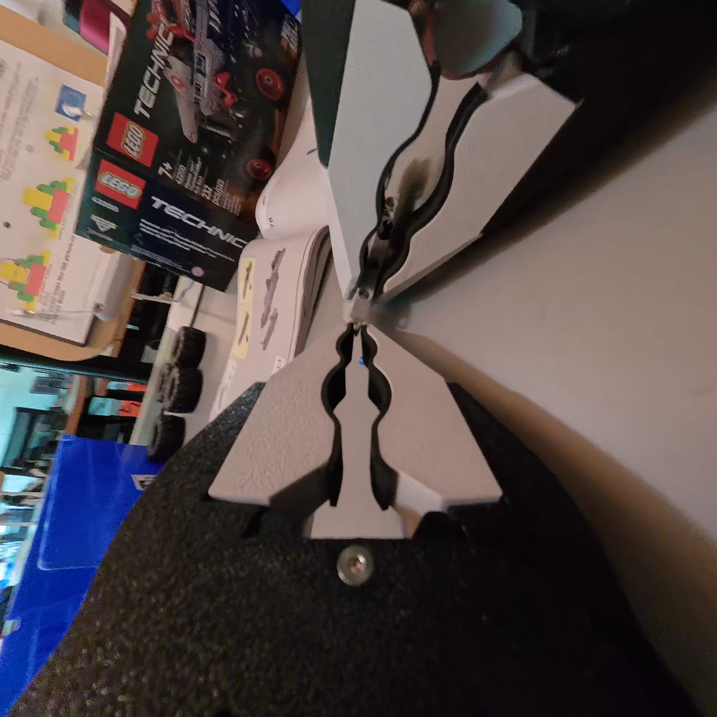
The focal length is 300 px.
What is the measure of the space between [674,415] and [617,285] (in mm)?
40

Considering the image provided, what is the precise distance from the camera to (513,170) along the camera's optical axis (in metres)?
0.097

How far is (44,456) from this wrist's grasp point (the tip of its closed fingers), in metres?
1.875

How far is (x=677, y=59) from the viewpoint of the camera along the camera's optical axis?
0.307ft

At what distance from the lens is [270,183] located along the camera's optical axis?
28.5 centimetres

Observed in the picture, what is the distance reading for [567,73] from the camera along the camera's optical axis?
7.9 centimetres

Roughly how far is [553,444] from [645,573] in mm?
35

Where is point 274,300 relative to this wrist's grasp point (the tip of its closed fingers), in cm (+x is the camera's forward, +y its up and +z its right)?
(8.3, 3.1, -6.6)

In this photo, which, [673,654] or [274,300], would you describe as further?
[274,300]

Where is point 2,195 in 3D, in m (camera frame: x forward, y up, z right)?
(0.326, 0.177, -0.386)

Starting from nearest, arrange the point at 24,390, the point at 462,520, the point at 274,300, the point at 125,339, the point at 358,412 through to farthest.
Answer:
1. the point at 462,520
2. the point at 358,412
3. the point at 274,300
4. the point at 125,339
5. the point at 24,390

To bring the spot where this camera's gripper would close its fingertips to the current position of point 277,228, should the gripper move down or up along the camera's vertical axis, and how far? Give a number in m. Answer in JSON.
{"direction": "up", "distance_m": 0.103}

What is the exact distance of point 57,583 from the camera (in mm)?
364

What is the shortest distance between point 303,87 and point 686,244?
1.263ft

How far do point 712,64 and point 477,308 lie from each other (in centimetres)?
9.2

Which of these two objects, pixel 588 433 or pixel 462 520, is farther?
pixel 588 433

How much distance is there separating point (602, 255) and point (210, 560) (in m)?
0.133

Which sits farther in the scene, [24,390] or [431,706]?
[24,390]

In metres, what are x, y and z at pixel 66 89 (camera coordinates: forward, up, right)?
(0.328, 0.294, -0.319)

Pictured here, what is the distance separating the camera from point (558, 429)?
96 millimetres

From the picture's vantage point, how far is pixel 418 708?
0.121 ft

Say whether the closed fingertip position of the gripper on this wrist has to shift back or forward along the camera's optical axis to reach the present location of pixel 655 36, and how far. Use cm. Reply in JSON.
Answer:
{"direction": "back", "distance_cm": 8.0}

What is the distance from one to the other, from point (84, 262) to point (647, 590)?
1.656ft

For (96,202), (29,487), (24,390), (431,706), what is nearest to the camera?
(431,706)

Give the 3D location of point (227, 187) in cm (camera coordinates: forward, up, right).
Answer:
(30.2, 17.2, -13.1)

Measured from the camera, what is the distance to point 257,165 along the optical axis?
0.322m

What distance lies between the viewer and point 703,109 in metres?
0.087
